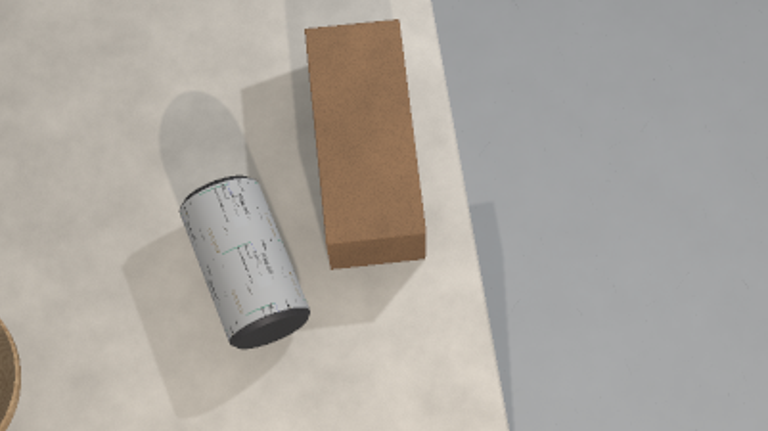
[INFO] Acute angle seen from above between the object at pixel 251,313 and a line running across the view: 68°
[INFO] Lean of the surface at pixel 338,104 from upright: 90°
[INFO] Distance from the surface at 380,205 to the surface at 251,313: 12.6 cm
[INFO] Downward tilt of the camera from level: 71°
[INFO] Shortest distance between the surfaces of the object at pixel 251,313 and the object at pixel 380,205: 2.8 cm
